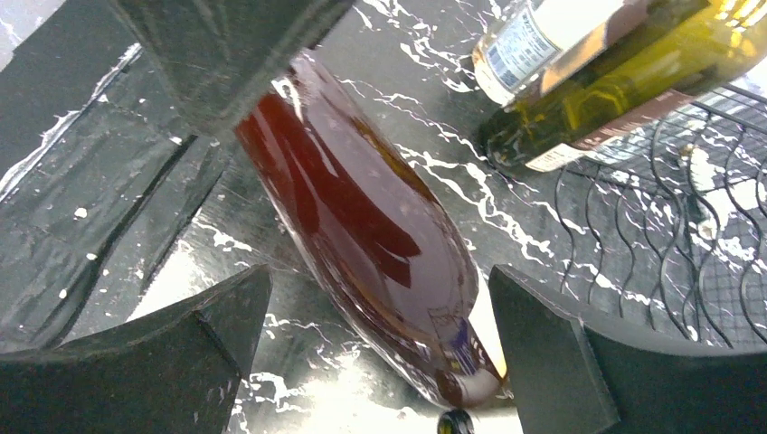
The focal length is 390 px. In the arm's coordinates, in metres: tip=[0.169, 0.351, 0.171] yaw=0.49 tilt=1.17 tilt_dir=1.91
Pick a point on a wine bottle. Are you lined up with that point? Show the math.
Wine bottle: at (547, 31)
Going straight down, the gripper lands at: (307, 300)
Gap right in the image ≈ 0.162 m
Gap up in the image ≈ 0.204 m
Image right, in the arm's axes = (cos(yaw), sin(yaw)) = (cos(0.49), sin(0.49)) = (0.882, 0.471)
Image up, in the arm's axes = (-sin(yaw), cos(yaw)) = (-0.471, 0.882)
Move = gap right × image right + gap up × image up = 0.162 × (0.882, 0.471) + 0.204 × (-0.471, 0.882) = (0.047, 0.256) m
New position = tip + move = (0.169, 0.351) + (0.047, 0.256) = (0.216, 0.607) m
Length of the move = √(0.047² + 0.256²) = 0.260 m
Lined up (within 0.02 m)? 0.260 ≥ 0.02, so no
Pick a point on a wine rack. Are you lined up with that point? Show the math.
Wine rack: at (664, 266)
Going straight down, the gripper lands at: (307, 300)
Gap right in the image ≈ 0.371 m
Gap up in the image ≈ 0.040 m
Image right, in the arm's axes = (cos(yaw), sin(yaw)) = (cos(0.49), sin(0.49)) = (0.882, 0.471)
Image up, in the arm's axes = (-sin(yaw), cos(yaw)) = (-0.471, 0.882)
Move = gap right × image right + gap up × image up = 0.371 × (0.882, 0.471) + 0.040 × (-0.471, 0.882) = (0.308, 0.210) m
New position = tip + move = (0.169, 0.351) + (0.308, 0.210) = (0.477, 0.561) m
Length of the move = √(0.308² + 0.210²) = 0.373 m
Lined up (within 0.02 m)? 0.373 ≥ 0.02, so no
